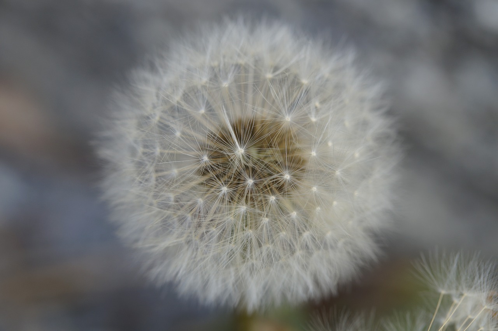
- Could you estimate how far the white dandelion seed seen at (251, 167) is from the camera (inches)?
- 2.6 in
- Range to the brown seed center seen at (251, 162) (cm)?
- 6.4 cm
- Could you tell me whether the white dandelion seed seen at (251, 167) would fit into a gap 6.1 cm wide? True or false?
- true
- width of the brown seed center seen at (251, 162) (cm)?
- 1.4 cm
